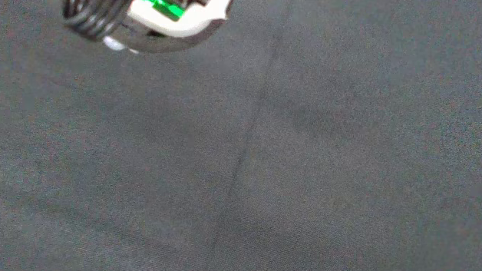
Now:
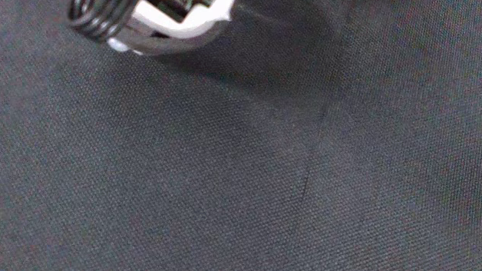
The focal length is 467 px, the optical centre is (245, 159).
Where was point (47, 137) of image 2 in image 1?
[53, 258]
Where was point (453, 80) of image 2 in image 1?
[290, 214]
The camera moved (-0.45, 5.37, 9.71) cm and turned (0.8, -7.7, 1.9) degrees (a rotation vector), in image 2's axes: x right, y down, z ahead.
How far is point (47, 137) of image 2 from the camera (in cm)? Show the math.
Same point in image 1: (53, 258)
Lens distortion: small
With the camera's turn undone = (53, 258) rotated by (-0.8, 7.7, -1.9) degrees = (126, 265)
Parallax in y = 265 - 137 = 128 px
Pixels from centre = 265 - 159 = 106 px
Depth = (focal length * move down - pixels from centre * move ahead) / parallax = (467 * 5.37 - 106 * 9.71) / 128 = (2507.79 - 1029.26) / 128 = 1478.53 / 128 = 11.6 cm
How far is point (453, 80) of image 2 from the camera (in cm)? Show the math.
Same point in image 1: (290, 214)
Lens distortion: small
With the camera's turn undone = (290, 214) rotated by (-0.8, 7.7, -1.9) degrees = (357, 219)
Parallax in y = 219 - 80 = 139 px
Pixels from centre = 219 - 159 = 60 px
Depth = (focal length * move down - pixels from centre * move ahead) / parallax = (467 * 5.37 - 60 * 9.71) / 139 = (2507.79 - 582.6) / 139 = 1925.19 / 139 = 13.9 cm
